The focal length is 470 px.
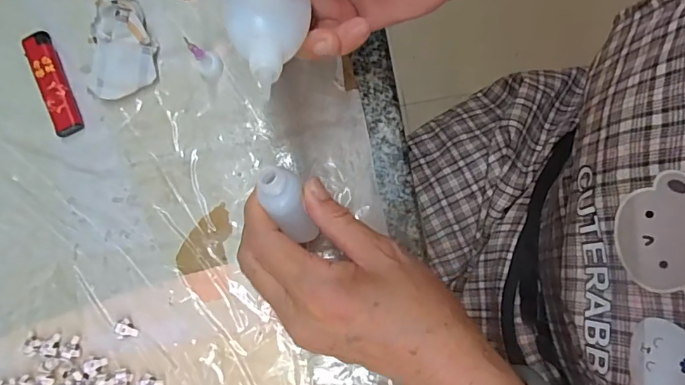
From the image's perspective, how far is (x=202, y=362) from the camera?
0.297 m

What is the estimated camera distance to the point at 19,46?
0.339m

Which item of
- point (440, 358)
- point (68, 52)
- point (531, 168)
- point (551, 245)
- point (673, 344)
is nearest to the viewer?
point (673, 344)

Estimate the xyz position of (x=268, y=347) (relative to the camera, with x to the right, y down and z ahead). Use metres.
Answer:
(-0.047, 0.098, 0.296)

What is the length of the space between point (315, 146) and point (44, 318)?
21.2 centimetres

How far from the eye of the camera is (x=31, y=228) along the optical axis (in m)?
0.317

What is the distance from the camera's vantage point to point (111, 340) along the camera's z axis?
301mm

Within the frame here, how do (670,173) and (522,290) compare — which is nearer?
(670,173)

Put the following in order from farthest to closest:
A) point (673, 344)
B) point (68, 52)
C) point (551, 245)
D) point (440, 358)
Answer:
point (68, 52) → point (551, 245) → point (440, 358) → point (673, 344)

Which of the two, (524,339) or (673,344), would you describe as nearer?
(673,344)

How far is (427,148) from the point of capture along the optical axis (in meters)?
0.415

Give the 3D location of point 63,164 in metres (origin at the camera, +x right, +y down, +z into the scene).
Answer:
(-0.193, -0.019, 0.325)

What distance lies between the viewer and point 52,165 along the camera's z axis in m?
0.325

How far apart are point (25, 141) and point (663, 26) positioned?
0.390 m

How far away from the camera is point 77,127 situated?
0.325 m

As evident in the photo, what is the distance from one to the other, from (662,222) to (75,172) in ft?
1.130

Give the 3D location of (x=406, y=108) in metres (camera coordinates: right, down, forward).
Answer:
(0.151, -0.198, 1.100)

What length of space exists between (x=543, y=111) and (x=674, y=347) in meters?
0.242

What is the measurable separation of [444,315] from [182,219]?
18.3 centimetres

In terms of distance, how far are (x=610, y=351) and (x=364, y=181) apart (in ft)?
0.542

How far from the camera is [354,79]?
331 mm

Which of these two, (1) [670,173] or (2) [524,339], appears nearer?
(1) [670,173]

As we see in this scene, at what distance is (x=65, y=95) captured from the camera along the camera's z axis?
324 mm
